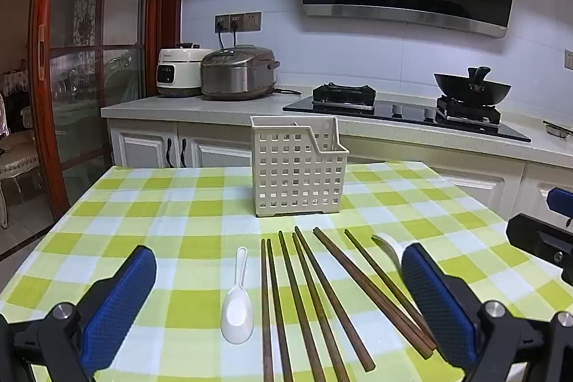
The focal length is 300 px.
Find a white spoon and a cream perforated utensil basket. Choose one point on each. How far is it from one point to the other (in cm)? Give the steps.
White spoon: pixel (236, 309), depth ≈ 26.3 cm
Cream perforated utensil basket: pixel (297, 155), depth ≈ 44.1 cm
Difference in the image plane ≈ 17.0 cm
Depth difference = 44.1 − 26.3 = 17.8 cm
Total distance = √(difference in the image plane² + depth difference²) = √(17.0² + 17.8²) = 24.6 cm
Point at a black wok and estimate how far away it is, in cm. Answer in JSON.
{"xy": [471, 90], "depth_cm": 79.3}
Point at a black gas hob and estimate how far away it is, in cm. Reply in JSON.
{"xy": [393, 112], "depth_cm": 82.6}
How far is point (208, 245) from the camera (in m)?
0.39
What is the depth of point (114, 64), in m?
1.27
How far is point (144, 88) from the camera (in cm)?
149.9
